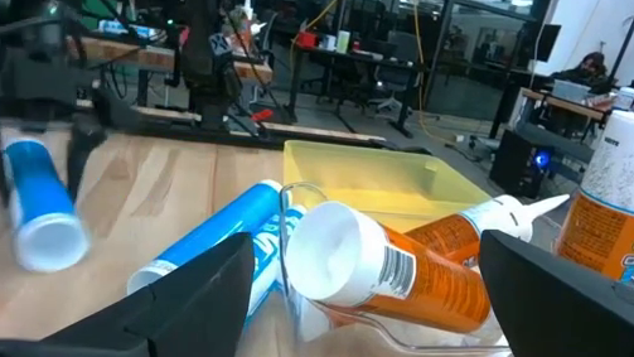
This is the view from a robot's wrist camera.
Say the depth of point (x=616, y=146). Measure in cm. Roughly 24cm from the viewpoint.
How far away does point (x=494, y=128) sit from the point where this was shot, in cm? The camera is 466cm from point (x=494, y=128).
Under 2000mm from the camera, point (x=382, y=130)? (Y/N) N
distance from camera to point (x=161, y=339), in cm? Its depth is about 6cm.
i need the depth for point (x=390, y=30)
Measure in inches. 180in or so.
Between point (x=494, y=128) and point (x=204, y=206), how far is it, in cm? Just about 475cm.
